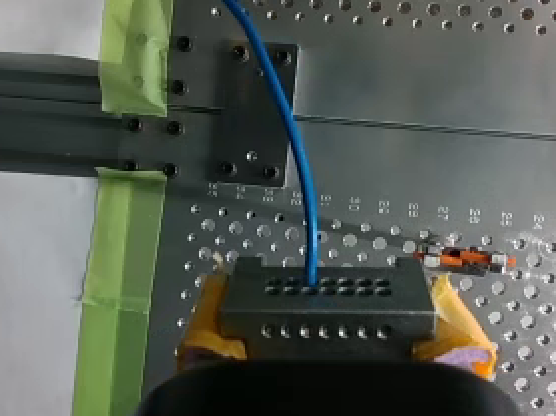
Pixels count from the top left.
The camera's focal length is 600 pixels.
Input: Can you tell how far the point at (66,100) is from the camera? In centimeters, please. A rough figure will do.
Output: Around 46 centimeters.
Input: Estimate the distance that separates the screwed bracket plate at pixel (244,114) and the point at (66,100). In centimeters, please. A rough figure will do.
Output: The distance is about 14 centimeters.
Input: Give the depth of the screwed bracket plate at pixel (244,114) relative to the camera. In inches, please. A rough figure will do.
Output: That's 16 inches.
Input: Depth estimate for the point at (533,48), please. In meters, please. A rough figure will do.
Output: I'd say 0.38 meters.
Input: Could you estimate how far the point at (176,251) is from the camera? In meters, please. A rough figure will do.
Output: Its depth is about 0.43 meters.
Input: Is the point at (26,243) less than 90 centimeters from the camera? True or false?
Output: True
